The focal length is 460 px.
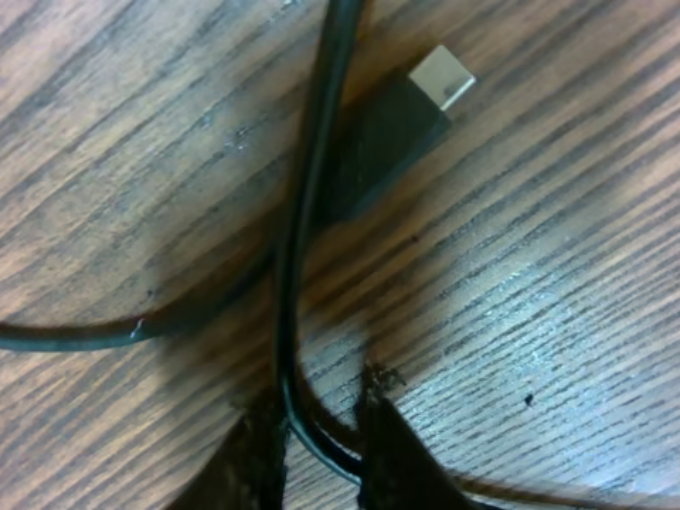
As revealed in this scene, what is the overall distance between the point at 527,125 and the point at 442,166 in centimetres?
1.5

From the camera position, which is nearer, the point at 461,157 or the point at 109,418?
the point at 461,157

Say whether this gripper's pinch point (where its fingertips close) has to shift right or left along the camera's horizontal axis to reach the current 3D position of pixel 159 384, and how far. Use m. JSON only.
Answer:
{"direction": "left", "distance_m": 0.037}

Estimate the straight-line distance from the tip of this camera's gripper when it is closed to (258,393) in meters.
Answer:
0.016

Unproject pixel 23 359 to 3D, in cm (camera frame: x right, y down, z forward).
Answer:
(-6.6, 2.2, 9.5)

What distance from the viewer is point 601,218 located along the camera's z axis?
0.264 ft

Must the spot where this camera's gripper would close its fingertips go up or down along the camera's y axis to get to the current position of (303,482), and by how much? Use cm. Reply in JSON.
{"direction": "down", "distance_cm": 1.8}

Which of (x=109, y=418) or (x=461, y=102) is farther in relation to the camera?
(x=109, y=418)

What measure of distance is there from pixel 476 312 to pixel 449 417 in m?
0.026

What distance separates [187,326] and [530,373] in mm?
69

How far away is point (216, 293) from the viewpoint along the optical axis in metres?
0.087

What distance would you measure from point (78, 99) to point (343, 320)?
0.060 meters

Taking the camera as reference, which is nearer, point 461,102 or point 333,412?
point 461,102

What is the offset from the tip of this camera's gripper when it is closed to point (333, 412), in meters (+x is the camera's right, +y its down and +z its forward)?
(0.000, -0.001, 0.003)

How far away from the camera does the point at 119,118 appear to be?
0.248ft

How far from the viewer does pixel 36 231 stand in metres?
0.083

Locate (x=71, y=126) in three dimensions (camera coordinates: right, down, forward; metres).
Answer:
(-0.045, -0.022, 0.076)

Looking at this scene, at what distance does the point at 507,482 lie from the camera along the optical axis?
10.5 cm

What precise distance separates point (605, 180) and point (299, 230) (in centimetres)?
5.3

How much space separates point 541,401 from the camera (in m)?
0.096

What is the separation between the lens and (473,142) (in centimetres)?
7.6

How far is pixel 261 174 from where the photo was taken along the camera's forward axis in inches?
3.10

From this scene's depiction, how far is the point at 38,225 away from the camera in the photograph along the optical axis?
8.3cm

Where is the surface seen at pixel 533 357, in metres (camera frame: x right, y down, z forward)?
(0.038, 0.020, 0.092)

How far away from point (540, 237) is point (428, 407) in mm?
42
